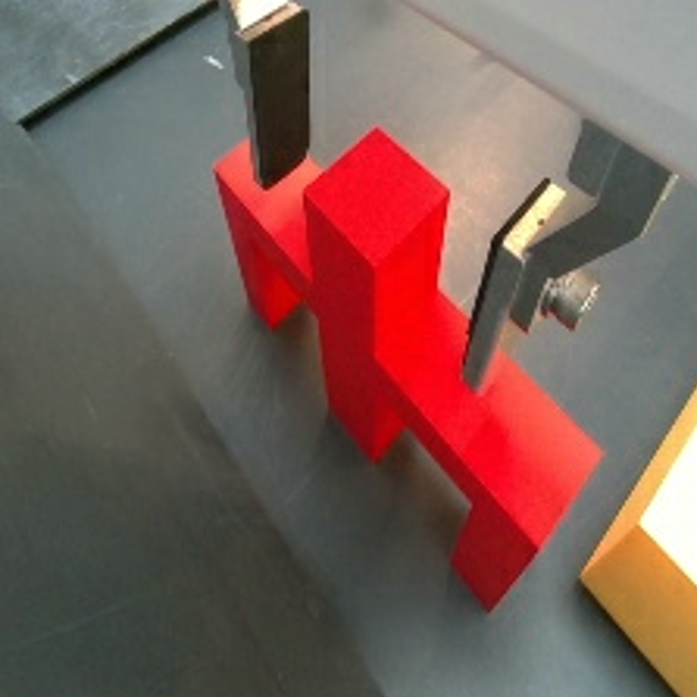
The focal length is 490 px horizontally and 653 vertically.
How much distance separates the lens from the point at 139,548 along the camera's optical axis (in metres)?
0.146

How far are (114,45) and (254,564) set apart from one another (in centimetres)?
29.2

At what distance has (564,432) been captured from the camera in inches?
5.64

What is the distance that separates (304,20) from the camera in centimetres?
14.3

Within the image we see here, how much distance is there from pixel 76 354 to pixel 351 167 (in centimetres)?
12.3

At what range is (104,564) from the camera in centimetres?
13.6

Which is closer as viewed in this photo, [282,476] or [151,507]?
[151,507]

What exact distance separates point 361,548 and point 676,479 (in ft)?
0.363

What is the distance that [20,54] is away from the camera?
304 mm

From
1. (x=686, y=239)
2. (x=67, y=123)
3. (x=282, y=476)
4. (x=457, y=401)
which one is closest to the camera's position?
(x=457, y=401)

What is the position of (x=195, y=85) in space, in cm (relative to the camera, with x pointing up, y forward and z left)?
(13.2, 32.6, 10.3)

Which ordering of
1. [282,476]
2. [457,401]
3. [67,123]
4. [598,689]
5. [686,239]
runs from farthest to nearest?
[67,123], [686,239], [282,476], [598,689], [457,401]

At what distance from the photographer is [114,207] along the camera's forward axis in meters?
0.281

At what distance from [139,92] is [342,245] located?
0.848 ft

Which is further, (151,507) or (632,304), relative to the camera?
(632,304)

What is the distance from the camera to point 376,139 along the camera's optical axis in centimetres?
14.7

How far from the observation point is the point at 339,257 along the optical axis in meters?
0.142

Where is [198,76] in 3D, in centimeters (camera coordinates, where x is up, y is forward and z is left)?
(13.9, 32.9, 10.2)

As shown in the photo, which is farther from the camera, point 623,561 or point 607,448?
point 607,448

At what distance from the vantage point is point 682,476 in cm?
14.9

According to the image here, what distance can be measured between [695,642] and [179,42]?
379 millimetres

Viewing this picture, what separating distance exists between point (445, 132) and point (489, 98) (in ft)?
0.126

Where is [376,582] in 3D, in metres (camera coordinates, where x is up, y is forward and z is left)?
(-0.069, 0.192, -0.011)
